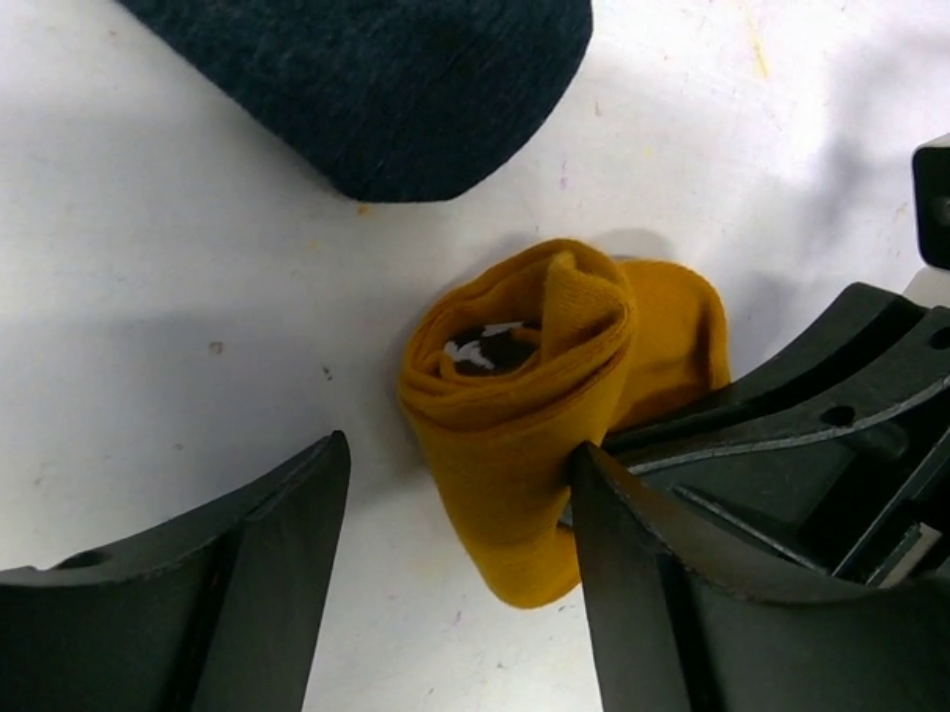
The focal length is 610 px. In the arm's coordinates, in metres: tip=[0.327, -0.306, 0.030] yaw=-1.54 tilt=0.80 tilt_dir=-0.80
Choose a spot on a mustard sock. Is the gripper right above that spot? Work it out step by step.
Mustard sock: pixel (614, 343)
Where the gripper would land: (457, 452)
Error right in the picture ≈ 0.028 m
Error up in the picture ≈ 0.029 m
Picture right, in the arm's axes = (cos(yaw), sin(yaw)) = (cos(-1.54), sin(-1.54)) = (0.031, -1.000)
Picture up, in the arm's axes = (-sin(yaw), cos(yaw)) = (1.000, 0.031)
Move = error right · picture right + error up · picture up = 0.028 · (0.031, -1.000) + 0.029 · (1.000, 0.031) = (0.030, -0.027) m
Target = tip + move = (0.327, -0.306) + (0.030, -0.027) = (0.357, -0.333) m
Distance to move = √(0.030² + (-0.027)²) = 0.040 m
Lined up (within 0.02 m)? 0.040 ≥ 0.02, so no
